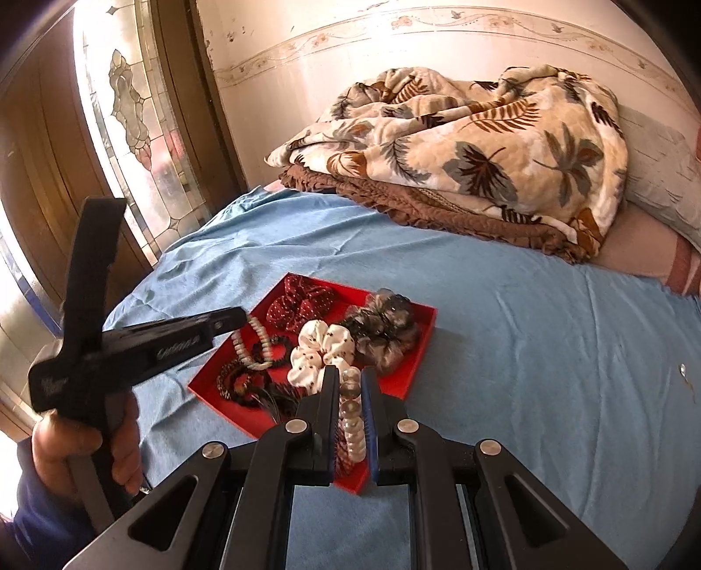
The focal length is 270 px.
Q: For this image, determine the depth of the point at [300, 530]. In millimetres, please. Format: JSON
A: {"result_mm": 186}
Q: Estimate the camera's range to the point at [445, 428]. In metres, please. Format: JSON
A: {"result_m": 0.249}
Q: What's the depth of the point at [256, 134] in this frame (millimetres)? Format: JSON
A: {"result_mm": 989}
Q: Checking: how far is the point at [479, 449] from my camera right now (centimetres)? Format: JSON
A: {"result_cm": 6.5}
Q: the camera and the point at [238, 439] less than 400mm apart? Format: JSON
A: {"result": true}
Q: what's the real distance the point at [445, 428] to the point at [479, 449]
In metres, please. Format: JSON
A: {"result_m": 0.214}
